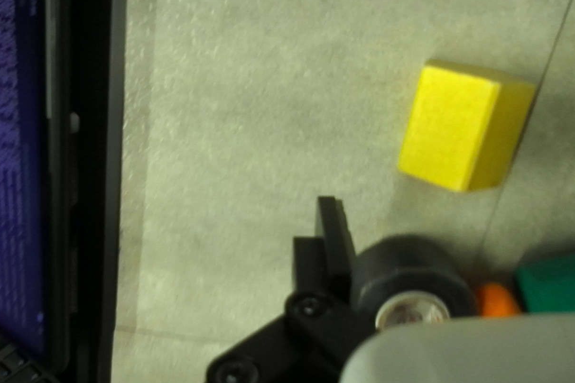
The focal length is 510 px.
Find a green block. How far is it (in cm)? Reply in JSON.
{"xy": [565, 283], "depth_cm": 21.1}
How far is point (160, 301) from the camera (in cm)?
25.5
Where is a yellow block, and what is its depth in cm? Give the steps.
Location: (473, 100)
Opposite edges: (412, 109), (516, 144)
Size in pixels = sqrt((516 - 412)^2 + (144 - 109)^2) = 110 px
Physical size ≈ 4.1 cm
Depth = focal length * physical size / size in pixels = 510 * 4.1 / 110 = 19.0 cm
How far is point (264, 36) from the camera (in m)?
0.20
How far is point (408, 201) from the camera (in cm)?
22.9
